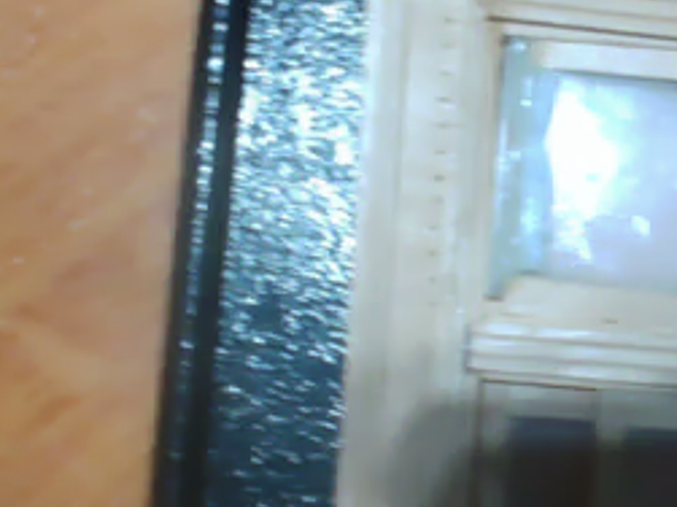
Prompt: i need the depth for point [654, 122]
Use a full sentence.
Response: Point [654, 122] appears at a camera distance of 22.3cm.

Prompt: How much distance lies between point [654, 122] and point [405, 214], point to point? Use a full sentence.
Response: The distance from point [654, 122] to point [405, 214] is 5.0cm.

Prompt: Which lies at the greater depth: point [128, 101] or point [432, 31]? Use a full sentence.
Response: Of point [128, 101] and point [432, 31], the more distant from the viewpoint is point [128, 101].

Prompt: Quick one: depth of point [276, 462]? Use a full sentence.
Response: In this image, the depth of point [276, 462] is roughly 23.8cm.

